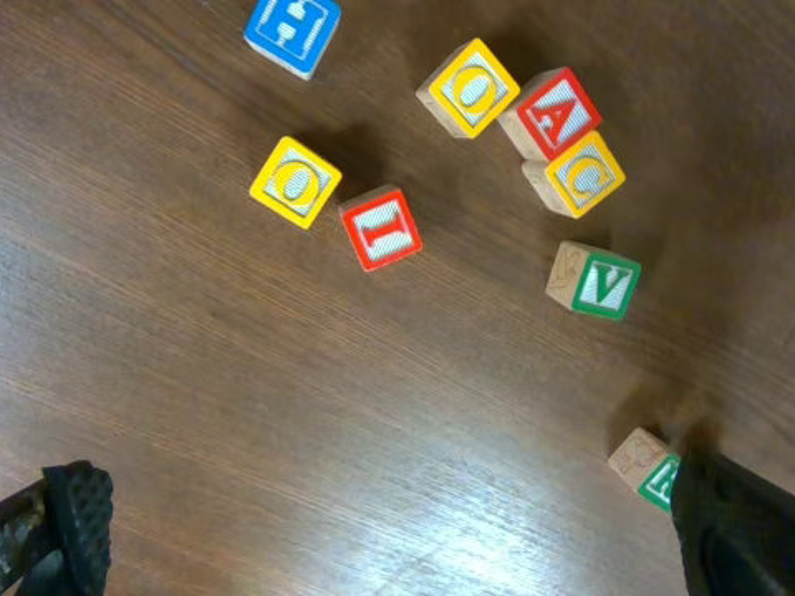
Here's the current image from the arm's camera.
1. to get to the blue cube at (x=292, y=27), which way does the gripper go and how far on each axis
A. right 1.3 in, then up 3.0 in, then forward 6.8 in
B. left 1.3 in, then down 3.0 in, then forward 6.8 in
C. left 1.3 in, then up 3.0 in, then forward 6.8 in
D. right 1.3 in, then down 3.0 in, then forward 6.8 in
C
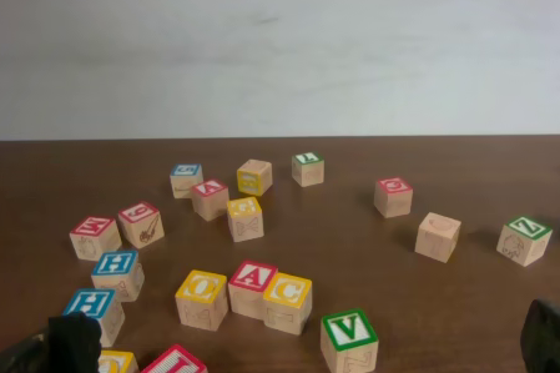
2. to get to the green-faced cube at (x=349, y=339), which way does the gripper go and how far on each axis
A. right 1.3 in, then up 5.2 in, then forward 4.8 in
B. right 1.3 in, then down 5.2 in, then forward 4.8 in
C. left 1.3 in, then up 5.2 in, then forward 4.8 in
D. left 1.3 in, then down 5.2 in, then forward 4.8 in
B
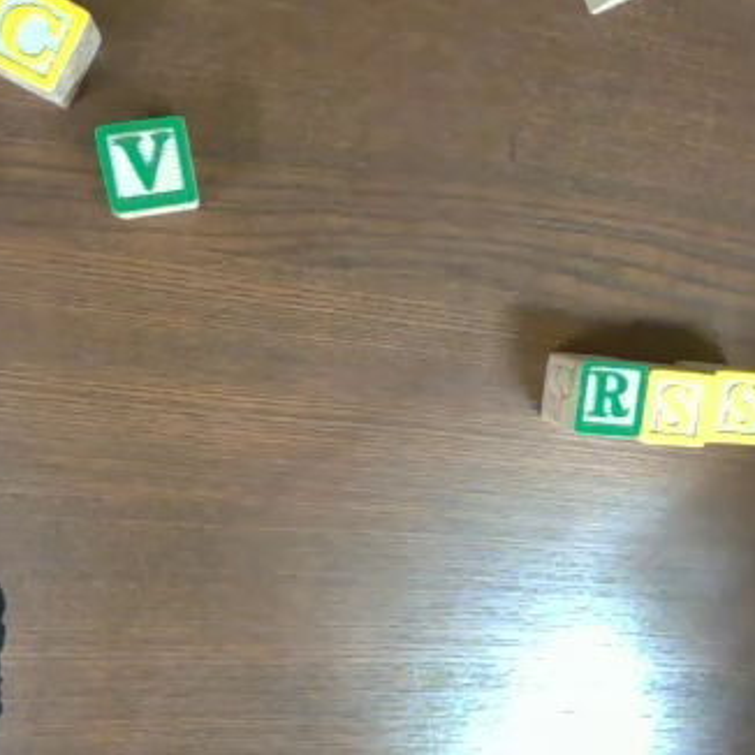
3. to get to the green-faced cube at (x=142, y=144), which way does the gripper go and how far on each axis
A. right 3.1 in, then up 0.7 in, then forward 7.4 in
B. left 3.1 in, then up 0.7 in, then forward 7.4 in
B
